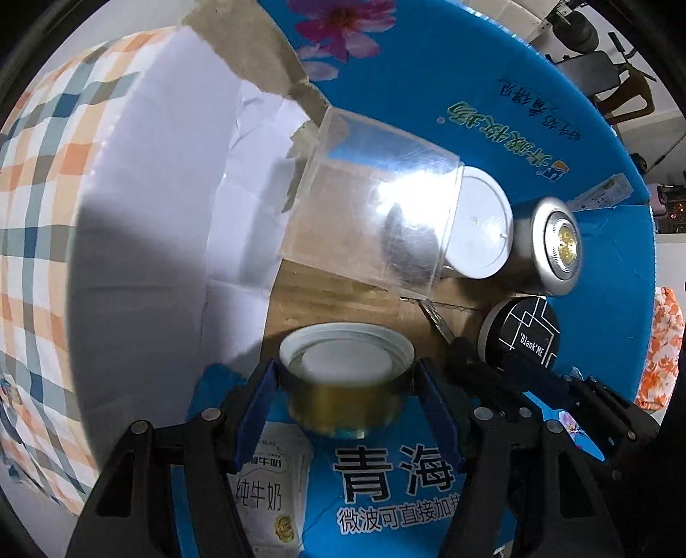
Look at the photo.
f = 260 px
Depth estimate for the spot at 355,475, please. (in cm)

about 11.5 cm

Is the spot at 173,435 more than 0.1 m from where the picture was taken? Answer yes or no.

no

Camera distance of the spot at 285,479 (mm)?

about 104 mm

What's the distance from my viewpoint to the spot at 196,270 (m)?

about 0.104 m

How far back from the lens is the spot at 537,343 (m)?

about 0.163 m

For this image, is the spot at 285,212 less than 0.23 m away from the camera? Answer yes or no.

yes

